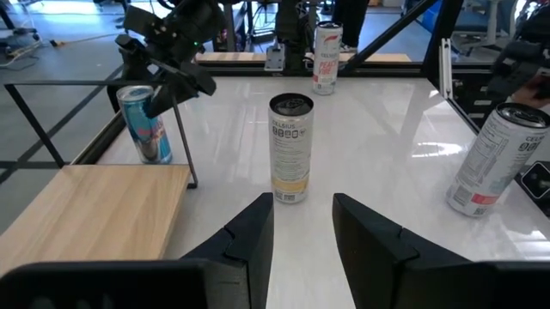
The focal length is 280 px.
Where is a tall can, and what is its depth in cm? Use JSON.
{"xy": [134, 95], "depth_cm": 40.7}
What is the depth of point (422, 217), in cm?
40.6
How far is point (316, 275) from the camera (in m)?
0.338
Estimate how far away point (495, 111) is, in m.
0.332
